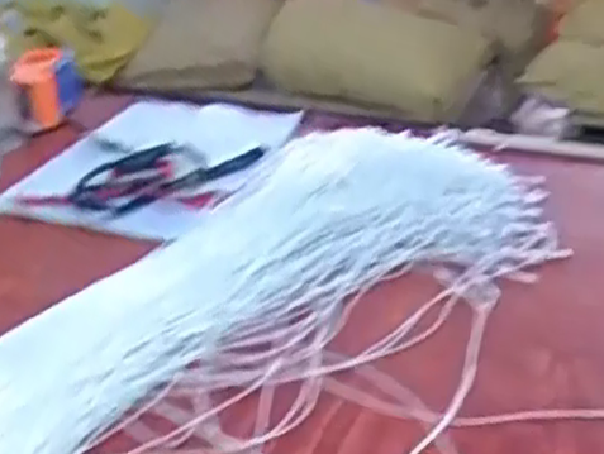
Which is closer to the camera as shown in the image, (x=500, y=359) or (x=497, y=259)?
(x=500, y=359)

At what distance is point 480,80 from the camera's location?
2.90m

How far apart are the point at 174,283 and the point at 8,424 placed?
0.17 m

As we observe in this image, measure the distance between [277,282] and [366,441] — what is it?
0.18 metres

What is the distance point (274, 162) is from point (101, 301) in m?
0.26

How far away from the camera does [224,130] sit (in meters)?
1.04

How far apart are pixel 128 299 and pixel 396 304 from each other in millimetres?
190

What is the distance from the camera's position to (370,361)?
23.59 inches

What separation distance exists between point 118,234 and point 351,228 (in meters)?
0.20

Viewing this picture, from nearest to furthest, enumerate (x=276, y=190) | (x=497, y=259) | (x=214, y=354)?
(x=214, y=354) → (x=497, y=259) → (x=276, y=190)

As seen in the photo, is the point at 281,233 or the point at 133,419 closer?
the point at 133,419

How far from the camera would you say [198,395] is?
563 mm

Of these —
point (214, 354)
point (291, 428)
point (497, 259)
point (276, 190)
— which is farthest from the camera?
point (276, 190)

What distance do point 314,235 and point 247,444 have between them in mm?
241

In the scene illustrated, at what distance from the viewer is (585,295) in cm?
65.2

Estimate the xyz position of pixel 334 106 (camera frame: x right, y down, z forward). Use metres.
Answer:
(0.094, -0.346, 2.610)

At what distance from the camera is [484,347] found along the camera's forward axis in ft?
1.97

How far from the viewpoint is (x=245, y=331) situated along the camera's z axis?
625 mm

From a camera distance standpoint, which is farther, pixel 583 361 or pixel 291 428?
pixel 583 361

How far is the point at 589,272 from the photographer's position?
69.6 cm

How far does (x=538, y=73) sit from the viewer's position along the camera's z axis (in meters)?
2.71

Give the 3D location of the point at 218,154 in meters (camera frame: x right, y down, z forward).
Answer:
(-0.099, -0.085, 1.070)

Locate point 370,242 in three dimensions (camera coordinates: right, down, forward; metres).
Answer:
(0.054, 0.012, 0.723)
